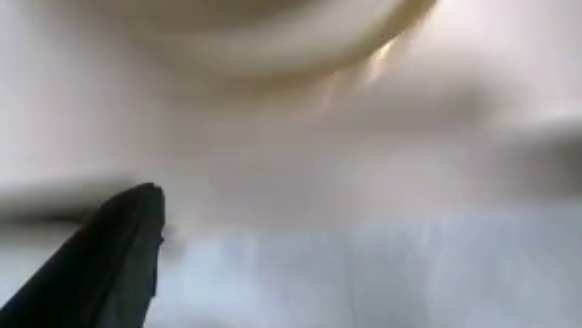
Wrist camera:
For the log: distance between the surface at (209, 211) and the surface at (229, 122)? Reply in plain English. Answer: Straight-line distance, the surface at (209, 211) to the surface at (229, 122): 33.0 centimeters.
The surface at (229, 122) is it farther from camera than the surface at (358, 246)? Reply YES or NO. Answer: NO
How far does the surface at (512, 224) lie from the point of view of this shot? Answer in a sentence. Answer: The range from the camera to the surface at (512, 224) is 60.1 centimeters.
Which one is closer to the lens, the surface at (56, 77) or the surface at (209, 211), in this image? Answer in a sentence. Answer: Of the surface at (56, 77) and the surface at (209, 211), the camera is closer to the surface at (56, 77).
